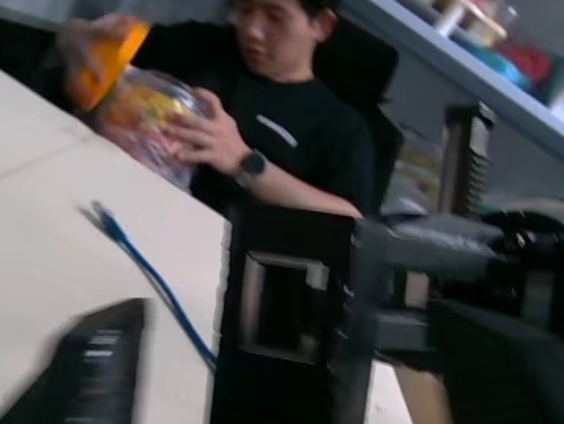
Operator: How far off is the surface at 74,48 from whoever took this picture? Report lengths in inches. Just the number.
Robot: 34.8
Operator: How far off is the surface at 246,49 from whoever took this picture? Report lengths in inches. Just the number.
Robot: 39.7
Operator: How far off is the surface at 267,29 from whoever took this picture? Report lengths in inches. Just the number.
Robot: 39.2
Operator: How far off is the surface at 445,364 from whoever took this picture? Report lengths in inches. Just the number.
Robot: 3.8
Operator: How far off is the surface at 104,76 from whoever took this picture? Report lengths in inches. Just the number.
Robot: 33.8
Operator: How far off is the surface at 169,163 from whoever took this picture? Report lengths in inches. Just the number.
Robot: 33.7
